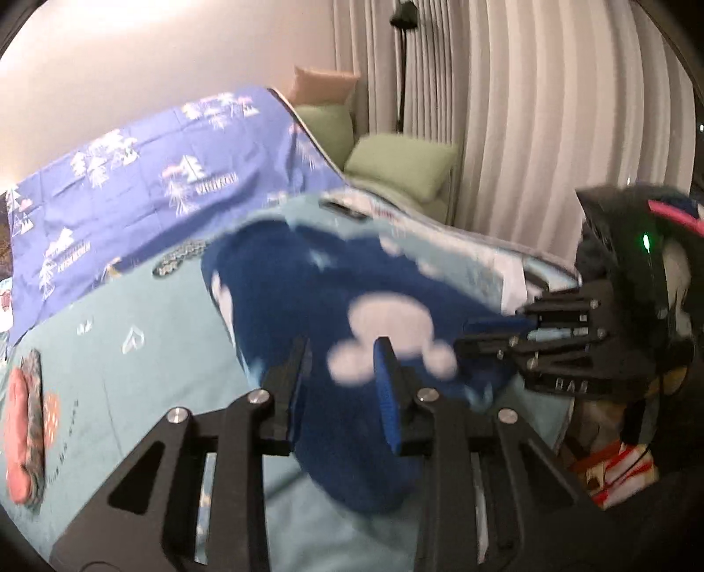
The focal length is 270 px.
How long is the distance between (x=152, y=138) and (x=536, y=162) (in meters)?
1.600

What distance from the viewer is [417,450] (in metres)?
0.064

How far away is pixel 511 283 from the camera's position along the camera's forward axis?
0.427 metres

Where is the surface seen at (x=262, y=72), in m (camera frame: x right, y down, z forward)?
(-0.420, -1.112, 1.091)

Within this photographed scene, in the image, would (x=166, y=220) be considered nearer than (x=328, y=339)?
No

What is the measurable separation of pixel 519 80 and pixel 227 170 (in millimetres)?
1218

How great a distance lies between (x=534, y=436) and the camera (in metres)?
0.052

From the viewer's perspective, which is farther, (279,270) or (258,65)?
(258,65)

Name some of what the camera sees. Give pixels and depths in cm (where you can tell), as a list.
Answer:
- light teal bedsheet (132, 374): 24.7 cm
- blue quilt (154, 176): 77.3 cm
- dark blue fleece garment (373, 281)

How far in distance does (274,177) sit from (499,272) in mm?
824

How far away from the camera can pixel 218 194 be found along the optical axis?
0.813 m

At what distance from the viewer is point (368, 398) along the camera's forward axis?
0.143m

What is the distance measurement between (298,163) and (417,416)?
3.654 ft

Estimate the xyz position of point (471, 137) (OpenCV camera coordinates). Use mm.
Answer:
(583, -635, 981)

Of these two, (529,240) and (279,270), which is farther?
(529,240)

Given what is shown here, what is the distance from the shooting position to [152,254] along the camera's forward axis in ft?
2.045

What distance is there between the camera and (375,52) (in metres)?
1.062

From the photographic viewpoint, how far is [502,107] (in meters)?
0.804
